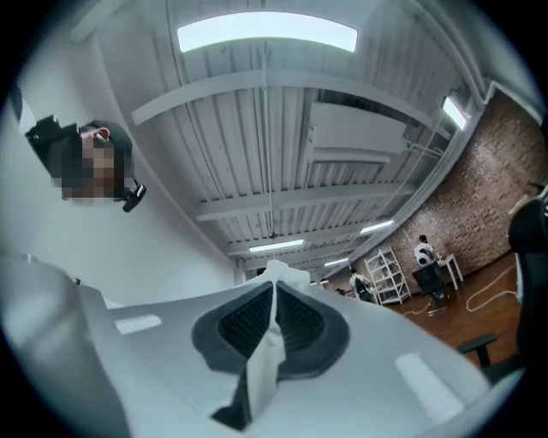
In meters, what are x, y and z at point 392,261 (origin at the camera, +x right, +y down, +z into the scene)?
(4.018, 1.456, 3.402)

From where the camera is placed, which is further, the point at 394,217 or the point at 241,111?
the point at 394,217

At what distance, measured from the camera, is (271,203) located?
197.5 cm

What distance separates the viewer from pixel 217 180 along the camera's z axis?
74.54 inches

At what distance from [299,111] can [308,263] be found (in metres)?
4.860

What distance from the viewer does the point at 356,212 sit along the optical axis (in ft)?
10.918

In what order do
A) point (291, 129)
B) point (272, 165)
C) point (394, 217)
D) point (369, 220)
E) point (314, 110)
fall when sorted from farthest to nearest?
point (369, 220) → point (394, 217) → point (272, 165) → point (291, 129) → point (314, 110)

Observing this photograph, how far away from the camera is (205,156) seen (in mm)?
1541

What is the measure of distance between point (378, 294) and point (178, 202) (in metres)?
6.273

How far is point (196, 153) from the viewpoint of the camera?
1.477 metres

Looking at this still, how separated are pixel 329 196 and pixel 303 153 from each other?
0.902 metres

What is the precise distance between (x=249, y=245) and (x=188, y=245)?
1824 millimetres

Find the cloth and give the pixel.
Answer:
(265, 354)

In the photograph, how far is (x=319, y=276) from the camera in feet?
16.995

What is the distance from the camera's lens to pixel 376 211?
11.407 feet

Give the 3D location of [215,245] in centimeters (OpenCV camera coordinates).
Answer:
(-137.3, 59.6, 275.6)

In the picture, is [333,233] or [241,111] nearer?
[241,111]

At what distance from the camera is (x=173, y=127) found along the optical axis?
1116 mm
